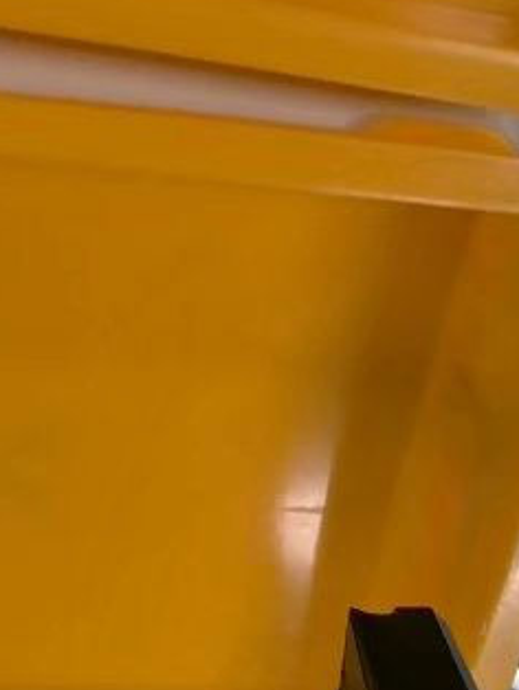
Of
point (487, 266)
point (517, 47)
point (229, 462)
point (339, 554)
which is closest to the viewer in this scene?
point (517, 47)

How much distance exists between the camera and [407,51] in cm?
19.4

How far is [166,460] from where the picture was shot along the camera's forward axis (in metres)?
0.317

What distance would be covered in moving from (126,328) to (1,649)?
14.3cm

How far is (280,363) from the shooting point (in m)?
0.307

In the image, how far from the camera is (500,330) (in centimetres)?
27.8

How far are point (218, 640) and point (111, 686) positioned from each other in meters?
0.047

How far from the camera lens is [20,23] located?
0.573 feet

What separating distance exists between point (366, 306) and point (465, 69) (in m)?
0.116

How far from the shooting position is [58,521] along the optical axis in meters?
0.320

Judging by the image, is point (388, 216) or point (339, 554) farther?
point (339, 554)

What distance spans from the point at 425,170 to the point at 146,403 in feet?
0.454

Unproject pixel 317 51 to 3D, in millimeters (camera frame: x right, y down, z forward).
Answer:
(13, -66, 190)

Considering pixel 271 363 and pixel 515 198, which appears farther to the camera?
pixel 271 363

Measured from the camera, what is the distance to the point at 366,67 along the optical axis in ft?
0.637

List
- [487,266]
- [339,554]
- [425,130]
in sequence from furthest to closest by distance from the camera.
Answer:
[339,554] > [487,266] > [425,130]

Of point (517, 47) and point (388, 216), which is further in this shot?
point (388, 216)

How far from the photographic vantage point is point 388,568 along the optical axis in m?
0.353

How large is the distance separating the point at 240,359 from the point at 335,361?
0.034 metres

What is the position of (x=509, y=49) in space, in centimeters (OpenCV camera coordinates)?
(5.8, -6.9, 20.2)

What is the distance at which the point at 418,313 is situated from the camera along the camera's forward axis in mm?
309

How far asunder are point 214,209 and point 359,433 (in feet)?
0.340

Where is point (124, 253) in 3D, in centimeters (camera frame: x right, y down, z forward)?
(-4.3, -2.9, 27.6)
